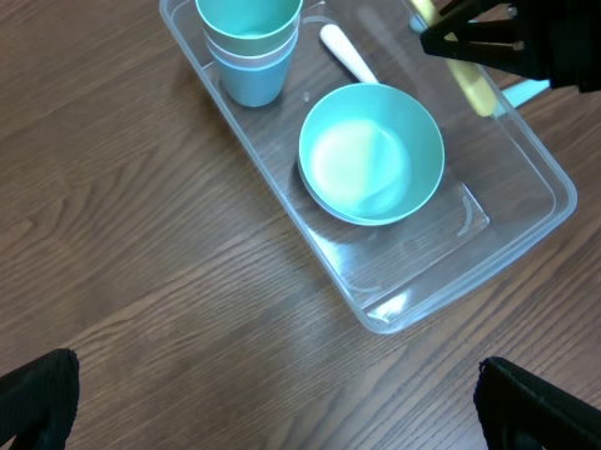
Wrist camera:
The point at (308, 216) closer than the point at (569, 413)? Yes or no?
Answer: no
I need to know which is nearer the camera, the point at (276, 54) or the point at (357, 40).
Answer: point at (276, 54)
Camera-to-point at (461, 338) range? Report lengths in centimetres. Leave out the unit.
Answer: 37.3
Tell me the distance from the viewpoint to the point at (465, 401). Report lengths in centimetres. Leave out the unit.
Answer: 36.2
